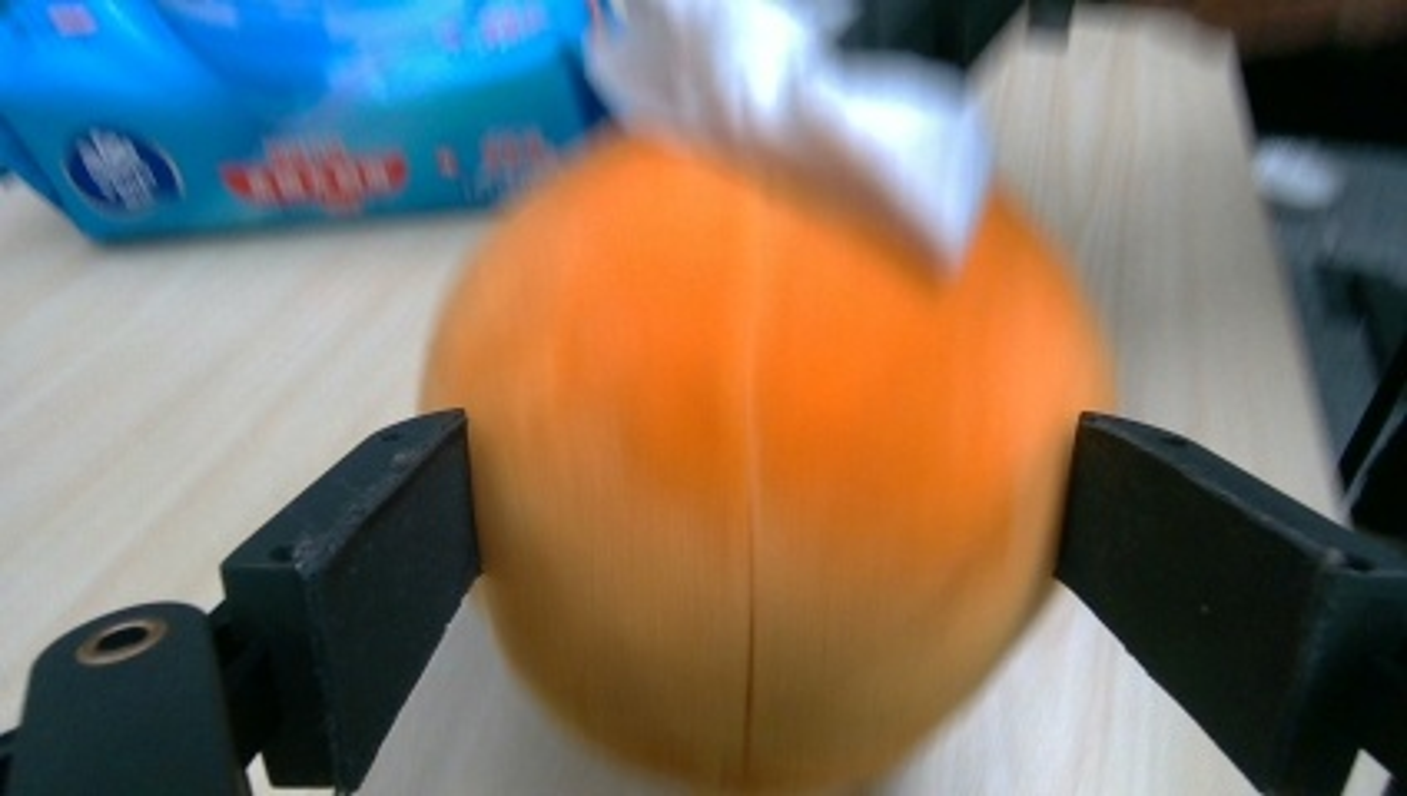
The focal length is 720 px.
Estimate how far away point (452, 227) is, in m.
0.268
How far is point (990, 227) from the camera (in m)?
0.088
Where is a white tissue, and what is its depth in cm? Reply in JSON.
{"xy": [725, 74], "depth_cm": 9.4}
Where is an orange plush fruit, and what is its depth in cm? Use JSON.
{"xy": [774, 406], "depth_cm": 7.7}
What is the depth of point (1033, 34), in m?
0.365
